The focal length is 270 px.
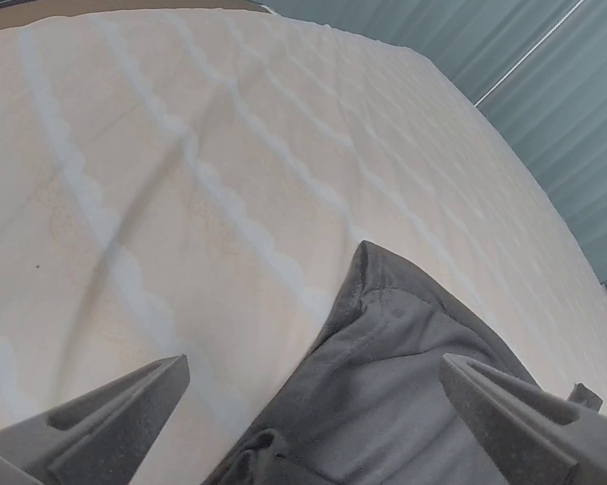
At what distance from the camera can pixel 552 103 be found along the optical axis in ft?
2.862

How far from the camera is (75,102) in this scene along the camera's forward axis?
14.8cm

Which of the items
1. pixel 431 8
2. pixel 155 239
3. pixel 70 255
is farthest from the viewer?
pixel 431 8

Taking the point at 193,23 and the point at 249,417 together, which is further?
the point at 193,23

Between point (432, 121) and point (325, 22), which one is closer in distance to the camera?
point (432, 121)

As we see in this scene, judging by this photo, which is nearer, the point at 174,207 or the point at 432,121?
the point at 174,207

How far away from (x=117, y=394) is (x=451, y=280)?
273mm

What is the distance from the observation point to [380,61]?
0.536m

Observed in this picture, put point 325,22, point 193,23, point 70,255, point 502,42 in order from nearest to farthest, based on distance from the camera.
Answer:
1. point 70,255
2. point 193,23
3. point 502,42
4. point 325,22

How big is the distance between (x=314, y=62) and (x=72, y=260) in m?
0.391

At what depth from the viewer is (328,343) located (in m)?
0.149

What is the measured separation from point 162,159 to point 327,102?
0.725ft

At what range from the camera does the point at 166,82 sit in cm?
20.0

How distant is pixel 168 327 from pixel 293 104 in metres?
0.246

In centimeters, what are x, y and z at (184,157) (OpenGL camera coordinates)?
(-8.2, 5.8, -17.5)

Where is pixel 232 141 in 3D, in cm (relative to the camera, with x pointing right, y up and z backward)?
(-5.6, 7.9, -20.5)

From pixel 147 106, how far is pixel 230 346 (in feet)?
0.600

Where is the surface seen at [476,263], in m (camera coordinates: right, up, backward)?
(0.204, -0.027, -0.290)

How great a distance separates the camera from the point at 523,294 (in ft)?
1.070

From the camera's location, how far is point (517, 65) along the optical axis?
0.894m

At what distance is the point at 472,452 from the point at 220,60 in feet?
1.397

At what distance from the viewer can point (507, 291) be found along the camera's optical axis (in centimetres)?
30.1

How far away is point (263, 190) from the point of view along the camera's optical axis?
0.195 meters
